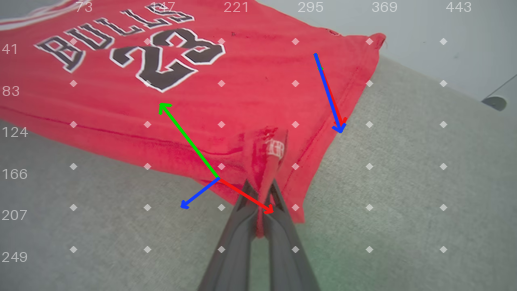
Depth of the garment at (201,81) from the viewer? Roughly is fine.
about 19 cm

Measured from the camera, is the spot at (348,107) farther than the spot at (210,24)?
no

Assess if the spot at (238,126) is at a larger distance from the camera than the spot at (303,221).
yes

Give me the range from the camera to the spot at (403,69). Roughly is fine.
about 25 cm

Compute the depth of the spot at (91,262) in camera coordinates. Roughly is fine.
about 13 cm

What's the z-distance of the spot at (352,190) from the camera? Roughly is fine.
about 15 cm

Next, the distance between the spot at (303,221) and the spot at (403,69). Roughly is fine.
about 25 cm

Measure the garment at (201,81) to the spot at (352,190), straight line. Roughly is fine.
about 16 cm

